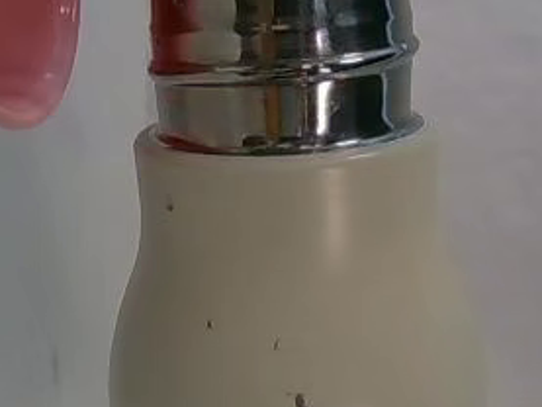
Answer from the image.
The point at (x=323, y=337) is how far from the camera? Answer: ~11.8cm
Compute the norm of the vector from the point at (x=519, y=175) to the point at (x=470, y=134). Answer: ~4.5cm
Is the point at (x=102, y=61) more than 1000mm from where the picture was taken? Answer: no
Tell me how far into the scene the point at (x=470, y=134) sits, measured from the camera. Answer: ~56.3cm
